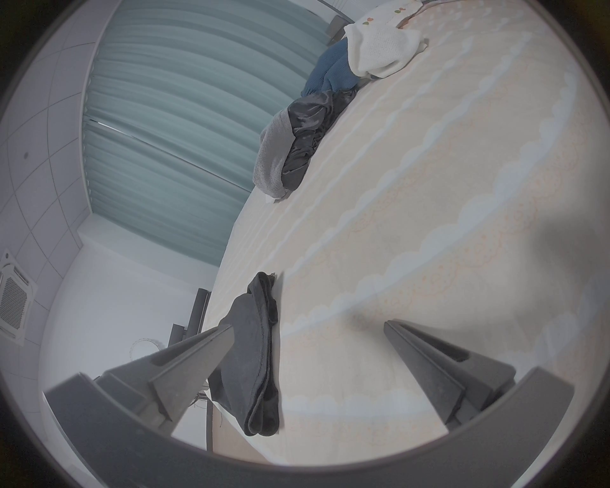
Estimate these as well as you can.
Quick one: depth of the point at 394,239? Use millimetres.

108 mm.

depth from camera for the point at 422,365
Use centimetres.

5.1 cm.

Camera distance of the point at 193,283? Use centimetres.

225.2 cm.

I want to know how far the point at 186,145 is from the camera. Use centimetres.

123.4 cm.

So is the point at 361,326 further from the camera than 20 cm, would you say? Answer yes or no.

No.

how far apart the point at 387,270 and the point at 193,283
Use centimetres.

286.8 cm.

